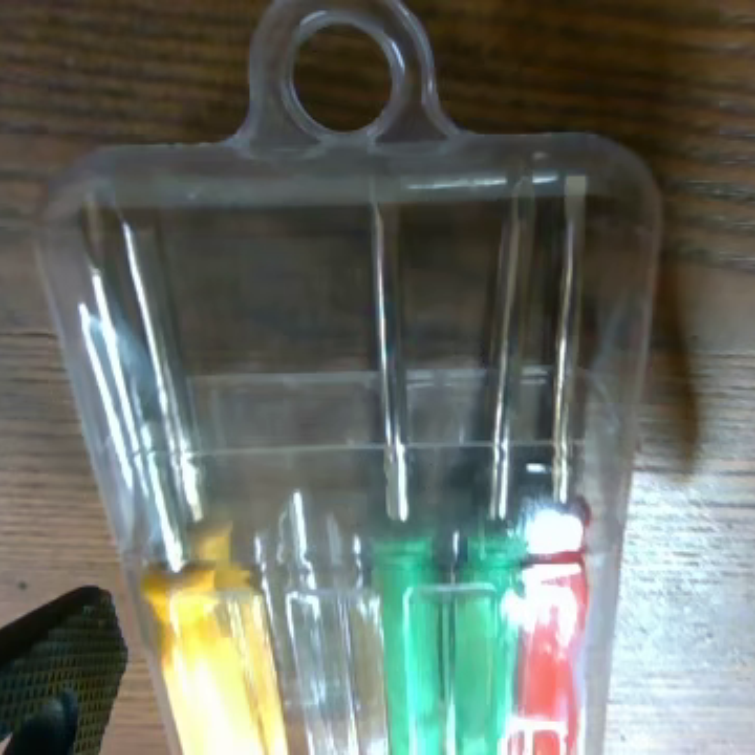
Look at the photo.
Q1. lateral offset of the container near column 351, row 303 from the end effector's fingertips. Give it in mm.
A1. 14 mm left

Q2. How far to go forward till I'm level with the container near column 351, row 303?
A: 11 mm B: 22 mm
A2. B

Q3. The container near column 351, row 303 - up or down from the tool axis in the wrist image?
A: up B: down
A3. A

